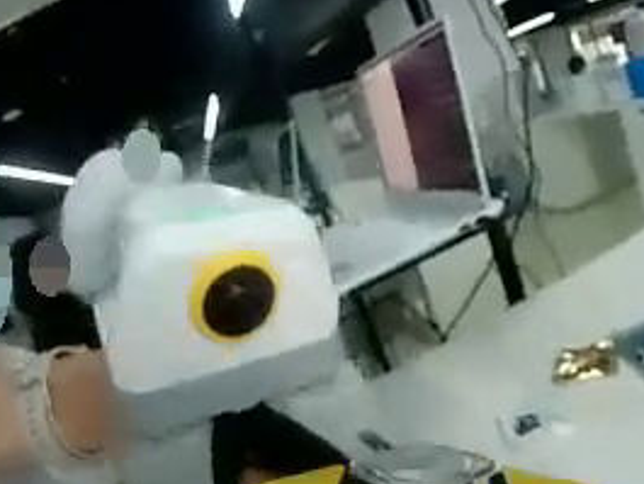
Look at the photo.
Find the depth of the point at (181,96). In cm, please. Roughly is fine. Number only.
426
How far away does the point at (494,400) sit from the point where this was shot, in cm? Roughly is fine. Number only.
45
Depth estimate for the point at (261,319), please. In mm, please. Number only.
147
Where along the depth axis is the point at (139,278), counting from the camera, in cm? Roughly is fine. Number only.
13
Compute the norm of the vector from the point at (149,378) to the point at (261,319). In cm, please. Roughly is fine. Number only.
4
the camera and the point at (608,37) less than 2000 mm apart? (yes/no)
No.
